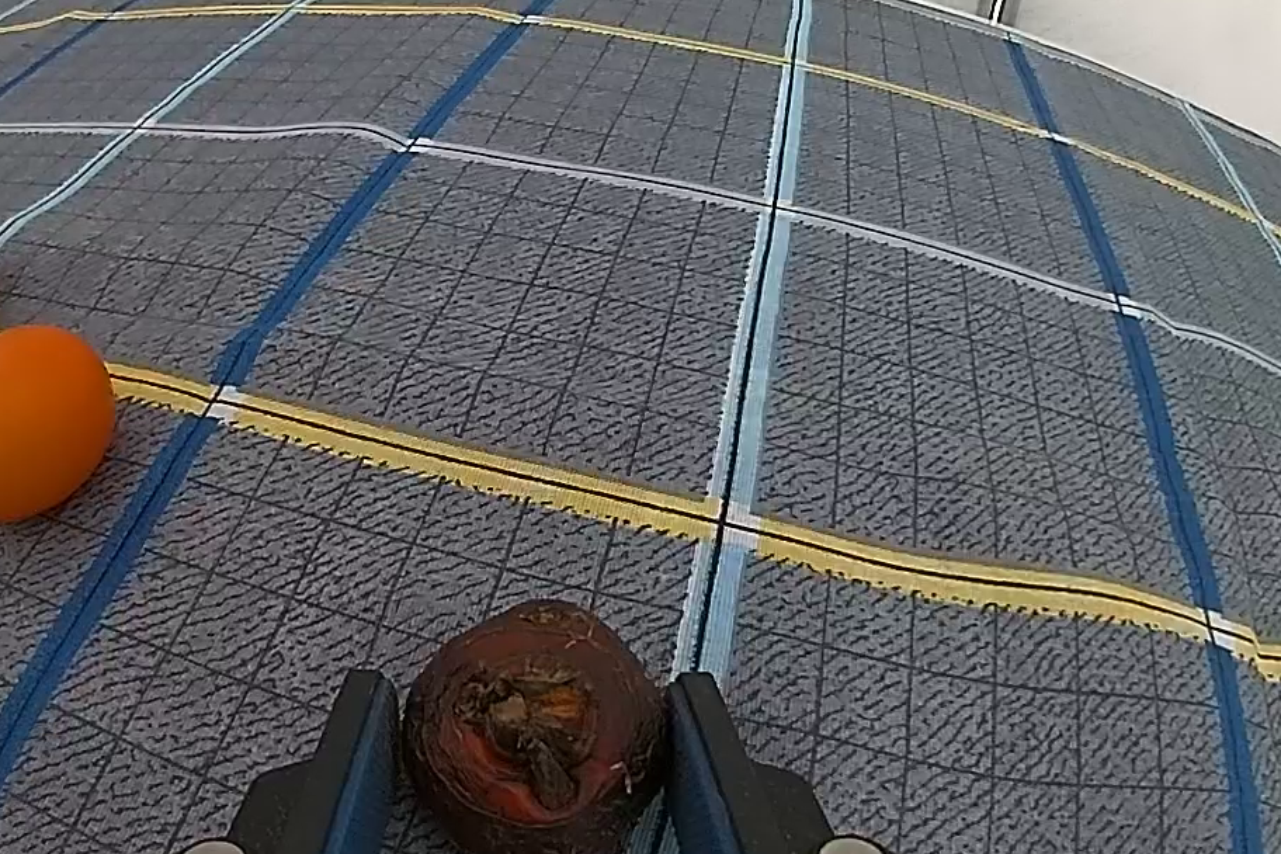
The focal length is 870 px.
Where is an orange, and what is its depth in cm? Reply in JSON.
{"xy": [27, 409], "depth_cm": 13.6}
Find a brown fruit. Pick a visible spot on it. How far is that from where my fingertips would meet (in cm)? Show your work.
Where the fingertips would meet: at (528, 716), depth ≈ 12.9 cm
Brown fruit: at (534, 752), depth ≈ 10.3 cm
Forward = object depth - fingertip depth = 10.3 - 12.9 = -2.6 cm
Right of the fingertips ≈ 0.0 cm
Down from the fingertips ≈ -0.3 cm
Total distance = √(forward² + right² + down²) = √((-2.6)² + 0.0² + (-0.3)²) = 2.6 cm
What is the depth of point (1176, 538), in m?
0.144
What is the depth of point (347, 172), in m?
0.224
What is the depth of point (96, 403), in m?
0.146
